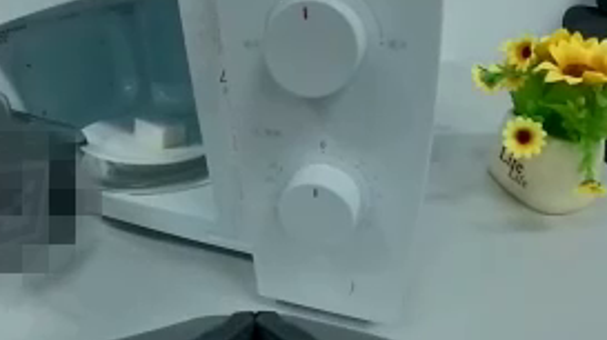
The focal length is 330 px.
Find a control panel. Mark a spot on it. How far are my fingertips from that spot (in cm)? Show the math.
Where the fingertips would meet: pixel (237, 303), depth ≈ 10.7 cm
Control panel: pixel (321, 90), depth ≈ 12.3 cm
Forward = object depth - fingertip depth = 12.3 - 10.7 = 1.6 cm
Right of the fingertips ≈ 3.1 cm
Down from the fingertips ≈ -7.4 cm
Distance = √(forward² + right² + down²) = √(1.6² + 3.1² + (-7.4)²) = 8.2 cm
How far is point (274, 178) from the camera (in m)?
0.172
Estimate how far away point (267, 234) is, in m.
0.192
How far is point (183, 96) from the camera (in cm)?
54.5
